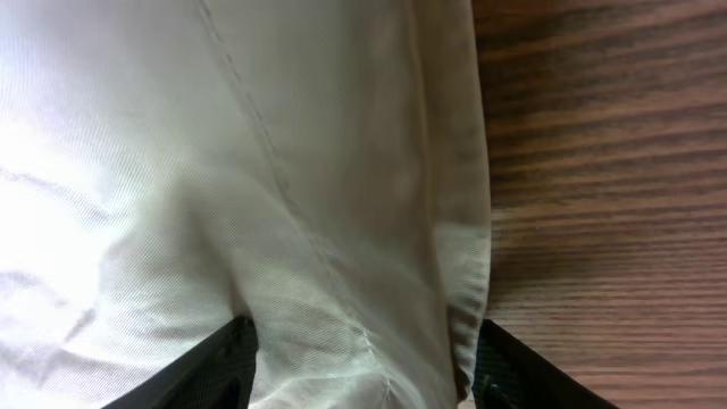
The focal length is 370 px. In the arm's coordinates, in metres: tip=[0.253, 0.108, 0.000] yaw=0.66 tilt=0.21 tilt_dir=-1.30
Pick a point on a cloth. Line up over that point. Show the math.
Cloth: at (243, 169)
Where the gripper would land: (359, 337)
Gap right in the image ≈ -0.025 m
Gap up in the image ≈ 0.045 m
Image right, in the arm's axes = (cos(yaw), sin(yaw)) = (cos(0.66), sin(0.66)) = (0.790, 0.613)
Image up, in the arm's axes = (-sin(yaw), cos(yaw)) = (-0.613, 0.790)
Move = gap right × image right + gap up × image up = -0.025 × (0.790, 0.613) + 0.045 × (-0.613, 0.790) = (-0.047, 0.020) m
Goal = tip + move = (0.253, 0.108) + (-0.047, 0.020) = (0.206, 0.128) m
Length of the move = √((-0.047)² + 0.020²) = 0.051 m
Lined up before the move (within 0.02 m)? 0.051 ≥ 0.02, so no
